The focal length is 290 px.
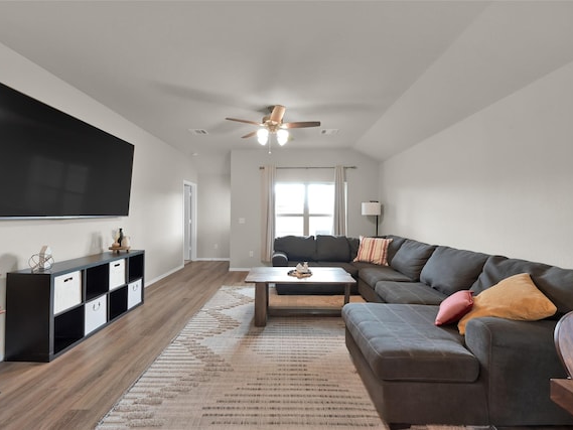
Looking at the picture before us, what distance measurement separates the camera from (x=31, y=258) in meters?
2.60

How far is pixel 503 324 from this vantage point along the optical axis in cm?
171

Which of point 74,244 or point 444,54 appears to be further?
point 74,244

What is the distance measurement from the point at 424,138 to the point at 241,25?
3.30 metres

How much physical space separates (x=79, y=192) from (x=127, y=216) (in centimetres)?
103

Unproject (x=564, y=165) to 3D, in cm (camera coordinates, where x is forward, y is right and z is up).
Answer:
(221, 205, 36)

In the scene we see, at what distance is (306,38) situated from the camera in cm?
230

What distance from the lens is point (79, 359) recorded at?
2.48 metres

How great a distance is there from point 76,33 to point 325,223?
5.15 m

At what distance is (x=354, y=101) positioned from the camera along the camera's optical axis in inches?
143

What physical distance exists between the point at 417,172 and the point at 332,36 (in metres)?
3.05

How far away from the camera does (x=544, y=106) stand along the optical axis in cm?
236

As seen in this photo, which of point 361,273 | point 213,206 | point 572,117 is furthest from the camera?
point 213,206

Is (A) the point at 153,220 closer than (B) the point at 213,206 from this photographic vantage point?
Yes

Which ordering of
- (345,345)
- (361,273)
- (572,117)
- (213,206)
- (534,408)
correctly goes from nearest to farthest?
(534,408) → (572,117) → (345,345) → (361,273) → (213,206)

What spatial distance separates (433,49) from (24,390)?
13.2 ft

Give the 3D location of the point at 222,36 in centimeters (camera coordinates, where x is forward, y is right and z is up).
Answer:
(225, -50, 137)

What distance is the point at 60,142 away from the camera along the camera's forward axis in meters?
2.77

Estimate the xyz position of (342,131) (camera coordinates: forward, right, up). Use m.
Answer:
(5.01, 0.95, 1.42)

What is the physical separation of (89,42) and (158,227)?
3407mm

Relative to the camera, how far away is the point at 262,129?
373cm

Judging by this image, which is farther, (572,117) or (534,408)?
(572,117)

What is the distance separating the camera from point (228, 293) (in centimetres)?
457
